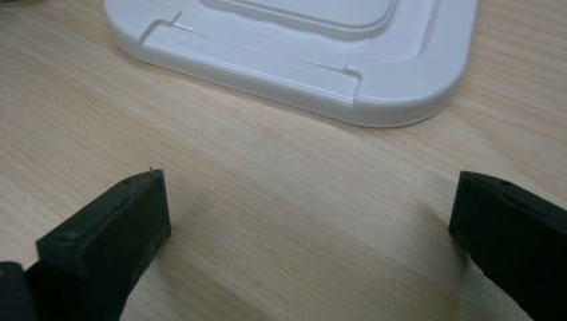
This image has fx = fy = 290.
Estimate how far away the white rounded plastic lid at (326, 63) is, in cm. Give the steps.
Actual size ≈ 13.1 cm
Endpoints: (151, 63), (466, 63)
Size in the image = 466 - 151 = 315 px
Depth = focal length × actual size / size in the image = 290 × 13.1 / 315 = 12.1 cm
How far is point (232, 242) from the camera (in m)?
0.095
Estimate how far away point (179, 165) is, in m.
0.108
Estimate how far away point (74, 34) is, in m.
0.141
